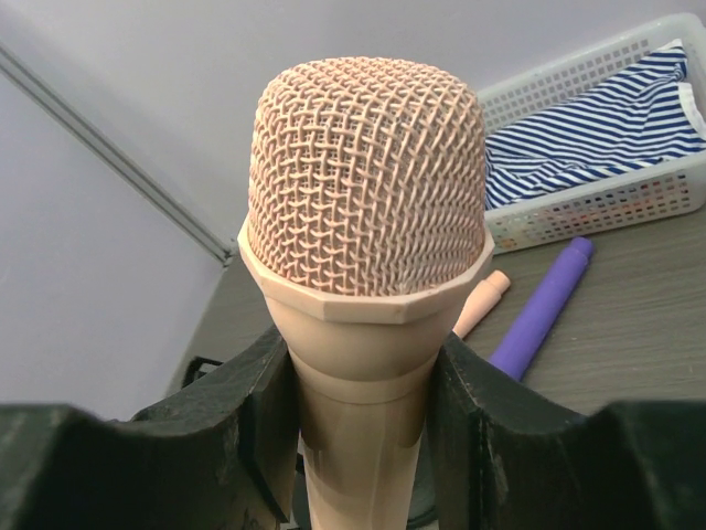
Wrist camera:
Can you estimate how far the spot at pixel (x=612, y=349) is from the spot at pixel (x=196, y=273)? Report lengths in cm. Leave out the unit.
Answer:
85.3
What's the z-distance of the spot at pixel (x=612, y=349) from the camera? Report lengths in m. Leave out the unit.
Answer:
0.442
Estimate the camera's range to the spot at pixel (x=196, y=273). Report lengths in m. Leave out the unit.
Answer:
1.057
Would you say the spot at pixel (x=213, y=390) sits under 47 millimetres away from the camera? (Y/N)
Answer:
N.
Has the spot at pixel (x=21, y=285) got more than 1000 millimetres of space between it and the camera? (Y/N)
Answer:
N.
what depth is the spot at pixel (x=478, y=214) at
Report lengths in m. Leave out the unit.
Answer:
0.090
